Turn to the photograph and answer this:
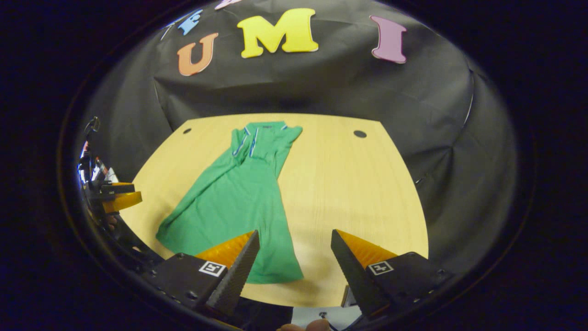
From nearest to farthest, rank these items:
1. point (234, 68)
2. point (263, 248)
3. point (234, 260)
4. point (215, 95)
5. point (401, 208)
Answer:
point (234, 260)
point (263, 248)
point (401, 208)
point (234, 68)
point (215, 95)

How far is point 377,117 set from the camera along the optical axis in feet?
1.97

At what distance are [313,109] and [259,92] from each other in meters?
0.28

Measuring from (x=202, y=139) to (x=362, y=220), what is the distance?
2.217 feet

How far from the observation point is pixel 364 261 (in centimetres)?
7.7

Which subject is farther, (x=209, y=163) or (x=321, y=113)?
(x=321, y=113)

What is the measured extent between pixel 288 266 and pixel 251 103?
0.77 metres

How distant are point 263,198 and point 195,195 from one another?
0.630ft

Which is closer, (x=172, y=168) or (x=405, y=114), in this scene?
(x=172, y=168)

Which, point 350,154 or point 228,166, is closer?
point 228,166

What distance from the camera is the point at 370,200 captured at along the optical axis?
326 millimetres

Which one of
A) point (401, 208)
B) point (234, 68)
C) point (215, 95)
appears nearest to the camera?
point (401, 208)

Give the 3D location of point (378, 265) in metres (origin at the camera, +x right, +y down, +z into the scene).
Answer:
(0.053, 0.070, 0.062)

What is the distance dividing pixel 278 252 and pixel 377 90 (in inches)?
29.36

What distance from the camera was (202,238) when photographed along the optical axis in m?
0.25

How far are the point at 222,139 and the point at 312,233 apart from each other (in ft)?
1.66

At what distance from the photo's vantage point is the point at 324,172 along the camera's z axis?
39.7 cm

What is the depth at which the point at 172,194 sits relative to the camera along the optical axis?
1.091ft

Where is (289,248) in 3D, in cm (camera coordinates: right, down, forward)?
(-1.2, 17.7, 25.2)

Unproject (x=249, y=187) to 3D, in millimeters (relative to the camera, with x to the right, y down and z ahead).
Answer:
(-115, 53, 358)

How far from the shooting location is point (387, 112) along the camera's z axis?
556 millimetres

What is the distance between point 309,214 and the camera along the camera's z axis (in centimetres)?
30.9

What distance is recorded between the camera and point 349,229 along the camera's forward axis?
27.6 cm
